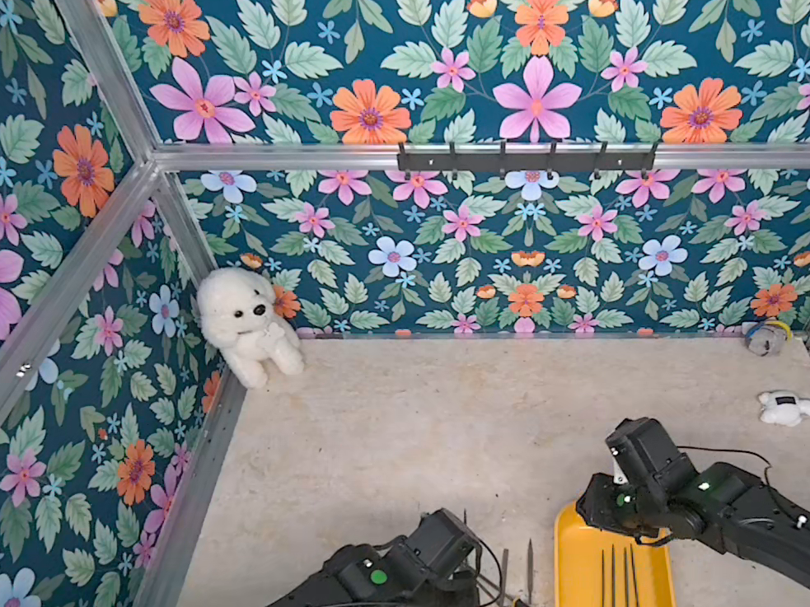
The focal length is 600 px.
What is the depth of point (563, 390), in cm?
115.3
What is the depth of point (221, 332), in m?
1.05
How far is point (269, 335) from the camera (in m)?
1.10
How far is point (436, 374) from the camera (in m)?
1.18
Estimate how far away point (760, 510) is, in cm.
56.8
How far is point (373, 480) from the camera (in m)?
1.03
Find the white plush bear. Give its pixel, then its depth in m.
(252, 339), 1.088 m
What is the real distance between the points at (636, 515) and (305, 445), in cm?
61.9
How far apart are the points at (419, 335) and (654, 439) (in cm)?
71.5
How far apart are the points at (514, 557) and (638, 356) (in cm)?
50.3
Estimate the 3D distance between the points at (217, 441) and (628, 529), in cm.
76.1
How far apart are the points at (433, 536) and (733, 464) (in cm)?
31.9
